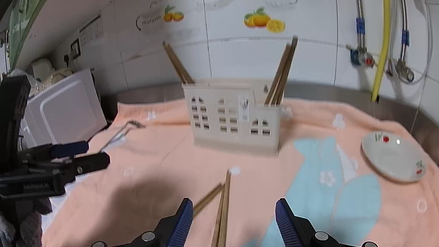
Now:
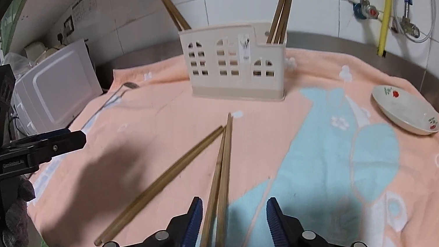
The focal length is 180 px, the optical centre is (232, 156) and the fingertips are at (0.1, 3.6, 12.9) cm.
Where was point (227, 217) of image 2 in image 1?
out of view
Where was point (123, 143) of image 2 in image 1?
[129, 188]
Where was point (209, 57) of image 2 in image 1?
[210, 113]
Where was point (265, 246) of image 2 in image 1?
out of view
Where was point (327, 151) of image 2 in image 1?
[312, 211]
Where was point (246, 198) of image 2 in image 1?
out of view
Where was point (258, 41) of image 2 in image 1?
[257, 103]
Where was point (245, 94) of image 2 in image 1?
[243, 148]
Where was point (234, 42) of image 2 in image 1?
[235, 102]
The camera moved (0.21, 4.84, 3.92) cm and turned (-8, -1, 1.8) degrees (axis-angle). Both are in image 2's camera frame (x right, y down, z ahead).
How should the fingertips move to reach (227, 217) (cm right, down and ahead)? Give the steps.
Same point in image 1: out of view, so can't triangulate
Depth by eye ≈ 16.6 cm
Right of the camera ≈ -0.5 cm
Down from the camera ≈ 5.8 cm
Offset = (right, down, depth) − fingertips = (-0.5, 5.8, 16.6) − (0.1, 3.6, 12.9) = (-0.6, 2.2, 3.7) cm
Between the fingers? no
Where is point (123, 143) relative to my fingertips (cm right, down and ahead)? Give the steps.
Same point in image 1: (129, 188)
Lens distortion: too large to triangulate
Depth by eye ≈ 27.2 cm
Right of the camera ≈ -19.1 cm
Down from the camera ≈ -2.3 cm
Offset = (right, down, depth) − fingertips = (-19.1, -2.3, 27.2) − (0.1, 3.6, 12.9) = (-19.2, -5.9, 14.3) cm
Between the fingers? no
